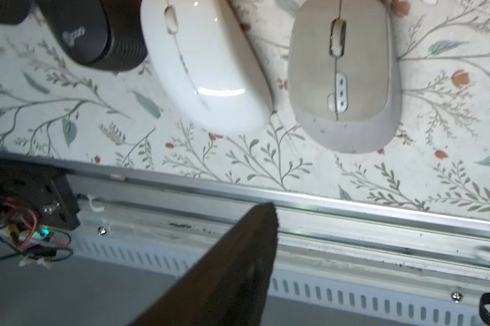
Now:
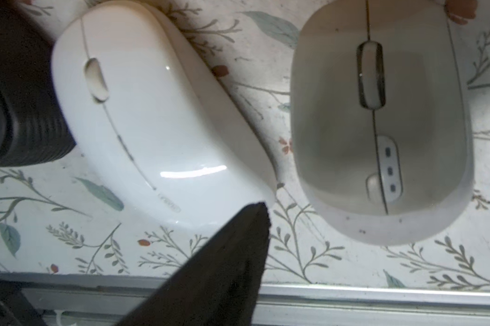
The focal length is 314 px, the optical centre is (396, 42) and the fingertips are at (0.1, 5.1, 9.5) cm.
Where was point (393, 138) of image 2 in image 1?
[345, 74]
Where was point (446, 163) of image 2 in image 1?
[376, 95]
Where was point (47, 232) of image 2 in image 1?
[98, 130]
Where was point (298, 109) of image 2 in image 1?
[293, 54]
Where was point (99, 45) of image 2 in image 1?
out of view
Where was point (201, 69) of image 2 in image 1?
[235, 24]
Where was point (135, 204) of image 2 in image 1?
[179, 106]
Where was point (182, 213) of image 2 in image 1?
[210, 115]
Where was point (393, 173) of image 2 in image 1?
[343, 94]
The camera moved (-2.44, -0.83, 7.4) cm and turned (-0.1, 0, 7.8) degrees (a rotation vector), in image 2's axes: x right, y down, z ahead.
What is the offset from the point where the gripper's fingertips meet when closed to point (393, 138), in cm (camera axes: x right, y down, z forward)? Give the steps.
Same point in image 1: (345, 74)
Lens distortion: small
Corrected for the turn = (345, 74) rotated by (0.1, 0, -7.8) degrees = (350, 80)
Parallax in y = 80 - 138 = -58 px
Pixels from centre = 80 - 42 = 38 px
Depth = (focal length * move down - pixels from centre * move ahead) / parallax = (314 * (-0.83) - 38 * 7.4) / (-58) = (-260.62 - 281.2) / (-58) = -541.82 / (-58) = 9.3 cm
Right of the camera ≈ -0.1 cm
Down from the camera ≈ 2.7 cm
Offset = (right, down, depth) - fingertips = (-0.1, 2.7, 9.3) - (0.1, 5.1, 9.5) = (-0.2, -2.4, -0.2) cm
Would closing now pinch that exact spot? no
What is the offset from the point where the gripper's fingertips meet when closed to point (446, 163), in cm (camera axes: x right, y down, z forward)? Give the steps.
Same point in image 1: (376, 95)
Lens distortion: small
Corrected for the turn = (376, 95) rotated by (0.1, 0, -7.8) degrees = (383, 97)
Parallax in y = 97 - 163 = -66 px
Pixels from centre = 97 - 42 = 55 px
Depth = (focal length * move down - pixels from centre * move ahead) / parallax = (314 * (-0.83) - 55 * 7.4) / (-66) = (-260.62 - 407) / (-66) = -667.62 / (-66) = 10.1 cm
Right of the camera ≈ 1.6 cm
Down from the camera ≈ 3.6 cm
Offset = (right, down, depth) - fingertips = (1.6, 3.6, 10.1) - (0.1, 5.1, 9.5) = (1.5, -1.5, 0.6) cm
Would closing now pinch that exact spot? maybe
